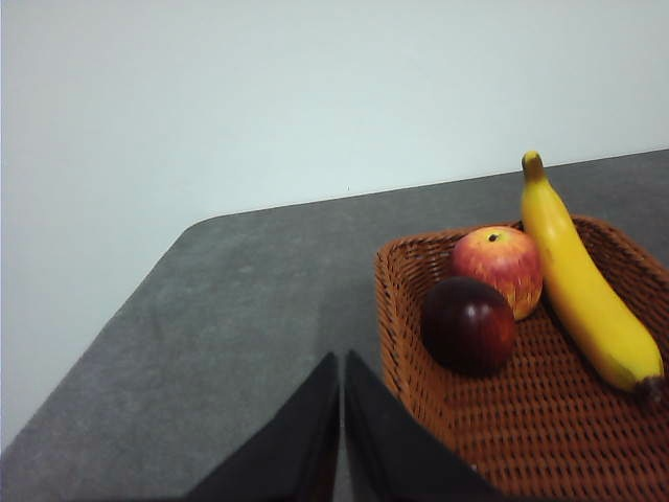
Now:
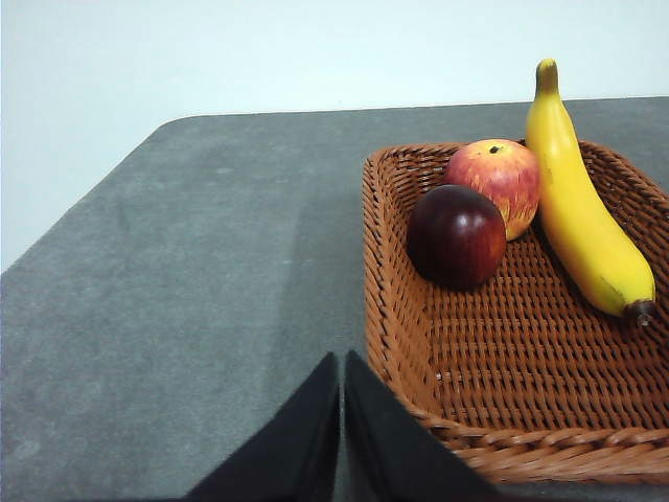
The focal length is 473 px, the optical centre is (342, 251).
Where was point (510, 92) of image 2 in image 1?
[508, 161]
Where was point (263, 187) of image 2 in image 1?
[284, 283]
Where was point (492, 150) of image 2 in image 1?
[491, 238]
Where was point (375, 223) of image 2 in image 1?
[389, 320]
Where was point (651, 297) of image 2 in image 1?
[659, 372]
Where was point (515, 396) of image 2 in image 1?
[542, 484]
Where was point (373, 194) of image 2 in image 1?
[385, 290]
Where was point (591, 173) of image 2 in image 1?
[589, 246]
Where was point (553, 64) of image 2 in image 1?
[536, 155]
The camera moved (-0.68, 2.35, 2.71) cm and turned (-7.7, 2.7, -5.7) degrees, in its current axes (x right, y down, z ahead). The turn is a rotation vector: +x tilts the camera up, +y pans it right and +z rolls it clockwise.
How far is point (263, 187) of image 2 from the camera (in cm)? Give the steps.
In image 1: (284, 283)
Lens distortion: small
Corrected for the turn = (284, 283) rotated by (7.7, -2.7, 5.7) degrees = (261, 212)
Disparity in y = 212 - 187 = 25 px
Pixels from centre = 212 - 251 = -39 px
Depth = (focal length * move down - pixels from centre * move ahead) / disparity = (473 * 2.35 - (-39) * 2.71) / 25 = (1111.55 - (-105.69)) / 25 = 1217.24 / 25 = 48.7 cm
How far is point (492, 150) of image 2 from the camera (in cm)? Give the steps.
In image 1: (491, 238)
Lens distortion: small
Corrected for the turn = (491, 238) rotated by (7.7, -2.7, 5.7) degrees = (472, 188)
Disparity in y = 188 - 150 = 38 px
Pixels from centre = 188 - 251 = -63 px
Depth = (focal length * move down - pixels from centre * move ahead) / disparity = (473 * 2.35 - (-63) * 2.71) / 38 = (1111.55 - (-170.73)) / 38 = 1282.28 / 38 = 33.7 cm
